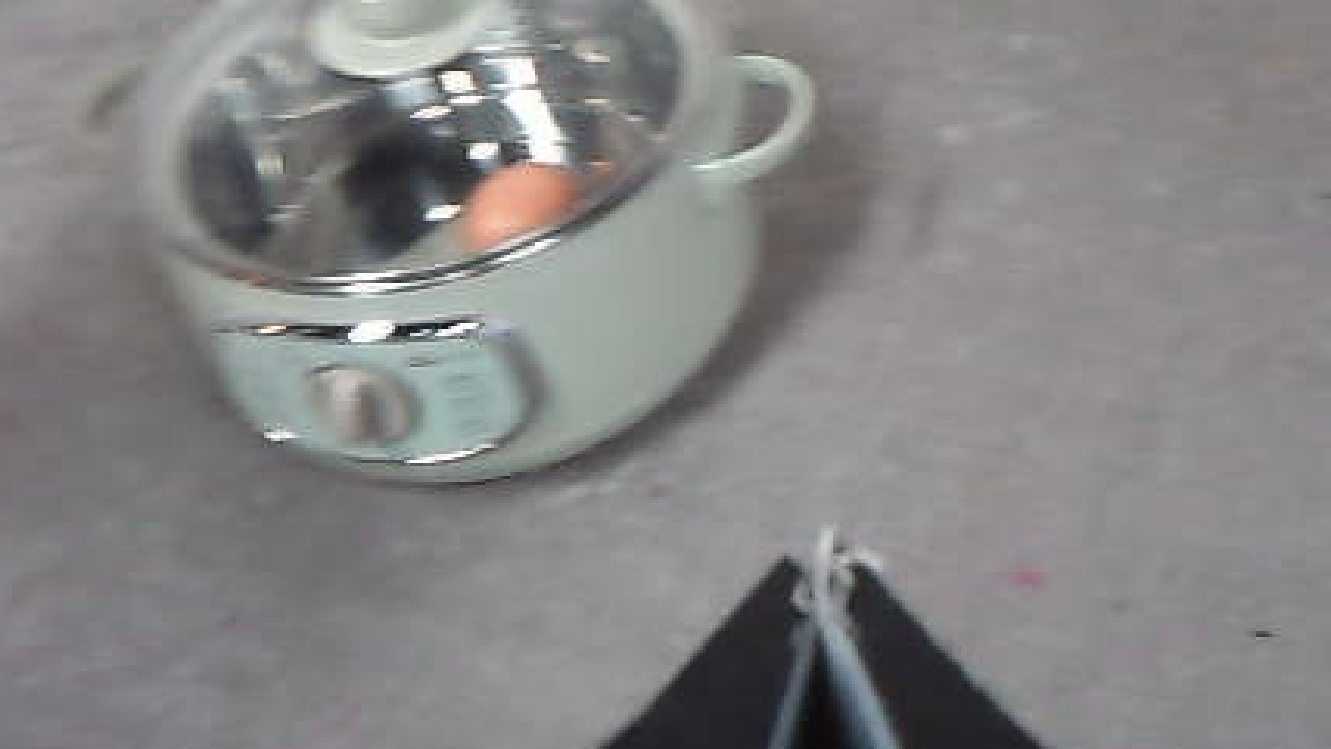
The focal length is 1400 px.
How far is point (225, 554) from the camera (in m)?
0.578
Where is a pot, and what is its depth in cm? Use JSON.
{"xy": [604, 324], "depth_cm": 52.9}
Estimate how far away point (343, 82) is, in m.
0.608
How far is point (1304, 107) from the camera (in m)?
0.703
